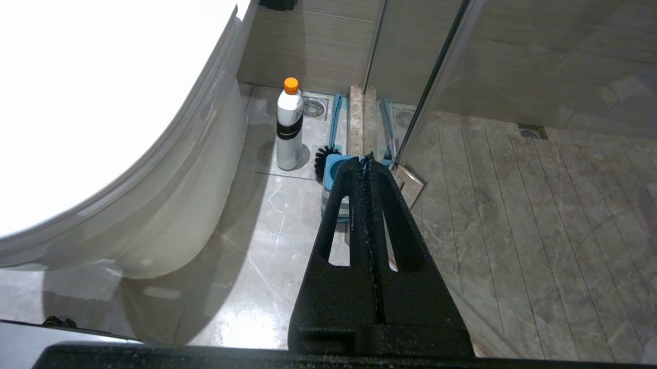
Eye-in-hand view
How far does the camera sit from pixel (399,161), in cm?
54.8
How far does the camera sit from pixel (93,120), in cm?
42.3
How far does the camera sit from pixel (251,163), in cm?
91.0
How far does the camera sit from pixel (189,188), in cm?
61.9
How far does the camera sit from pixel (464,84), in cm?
41.4
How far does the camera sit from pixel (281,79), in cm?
105.6
